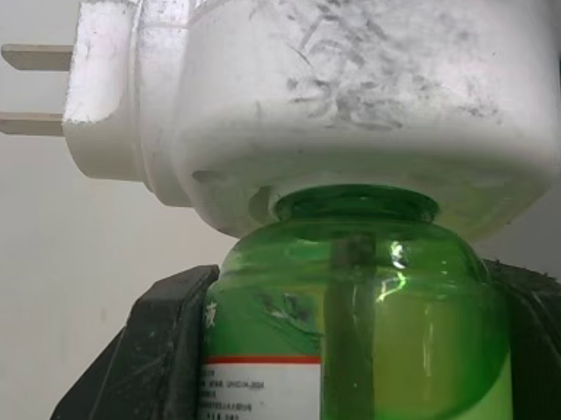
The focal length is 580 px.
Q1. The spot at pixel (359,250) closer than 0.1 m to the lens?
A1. yes

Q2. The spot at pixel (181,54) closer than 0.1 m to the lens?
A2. yes

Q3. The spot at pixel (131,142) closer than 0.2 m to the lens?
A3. yes

